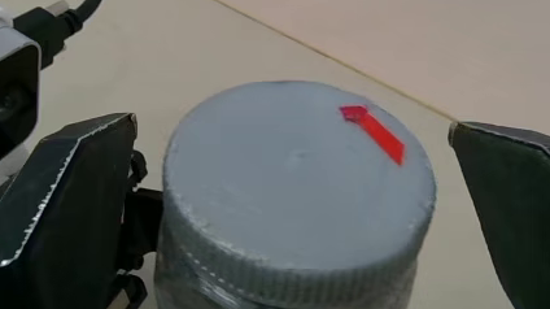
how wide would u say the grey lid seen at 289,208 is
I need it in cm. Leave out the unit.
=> 4.7
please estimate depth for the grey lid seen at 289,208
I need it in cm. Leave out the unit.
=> 7.9
